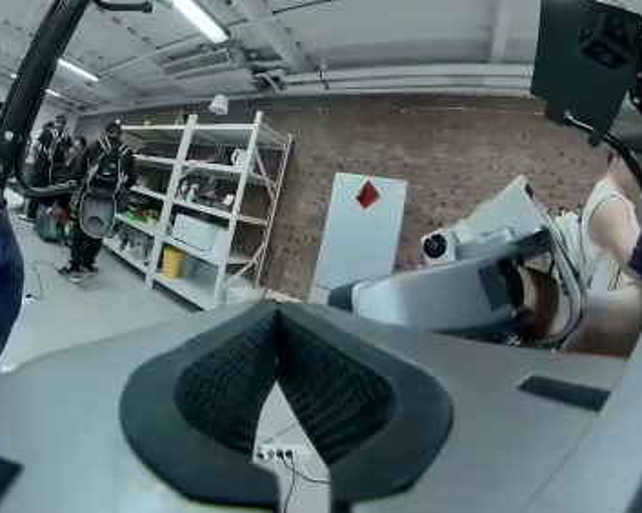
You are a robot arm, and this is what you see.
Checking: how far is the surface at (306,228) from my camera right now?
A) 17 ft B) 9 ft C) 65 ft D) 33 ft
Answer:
B)
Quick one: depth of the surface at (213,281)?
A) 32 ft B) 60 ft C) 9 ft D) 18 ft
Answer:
C)
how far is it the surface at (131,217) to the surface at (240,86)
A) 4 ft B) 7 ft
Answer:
B)
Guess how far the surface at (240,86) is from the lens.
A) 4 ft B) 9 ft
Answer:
B)
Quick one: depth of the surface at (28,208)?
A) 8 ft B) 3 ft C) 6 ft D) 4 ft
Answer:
A)
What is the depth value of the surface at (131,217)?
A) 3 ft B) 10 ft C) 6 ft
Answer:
B)
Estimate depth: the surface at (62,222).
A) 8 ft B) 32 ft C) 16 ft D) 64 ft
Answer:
A)
